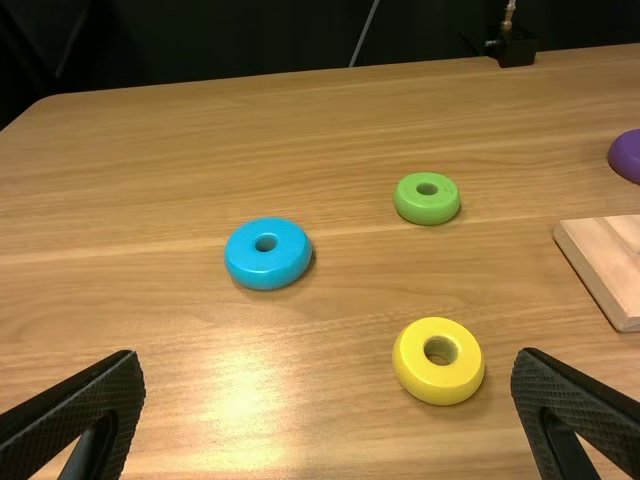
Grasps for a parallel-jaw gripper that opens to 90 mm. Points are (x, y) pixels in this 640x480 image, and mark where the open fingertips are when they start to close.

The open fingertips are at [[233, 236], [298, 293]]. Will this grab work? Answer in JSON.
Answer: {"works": true}

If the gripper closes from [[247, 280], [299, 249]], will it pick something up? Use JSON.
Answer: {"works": false, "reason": "too_narrow"}

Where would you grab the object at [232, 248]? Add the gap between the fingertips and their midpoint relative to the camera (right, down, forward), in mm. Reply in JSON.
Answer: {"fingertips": [[213, 273], [323, 246]], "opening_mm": 83, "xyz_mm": [-40, 16, 288]}

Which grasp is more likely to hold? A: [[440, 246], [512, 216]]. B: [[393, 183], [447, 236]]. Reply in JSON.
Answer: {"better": "B", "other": "misses"}

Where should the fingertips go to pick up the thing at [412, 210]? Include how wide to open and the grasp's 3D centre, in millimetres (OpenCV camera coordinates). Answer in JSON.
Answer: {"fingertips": [[380, 200], [472, 209]], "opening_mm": 74, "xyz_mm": [84, -27, 322]}

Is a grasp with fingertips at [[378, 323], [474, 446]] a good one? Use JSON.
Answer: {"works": true}

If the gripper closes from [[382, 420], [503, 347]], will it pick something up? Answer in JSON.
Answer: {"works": true}

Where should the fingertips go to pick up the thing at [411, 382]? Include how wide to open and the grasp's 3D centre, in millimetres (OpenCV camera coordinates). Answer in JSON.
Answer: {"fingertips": [[376, 349], [500, 390]], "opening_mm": 69, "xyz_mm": [62, 73, 217]}

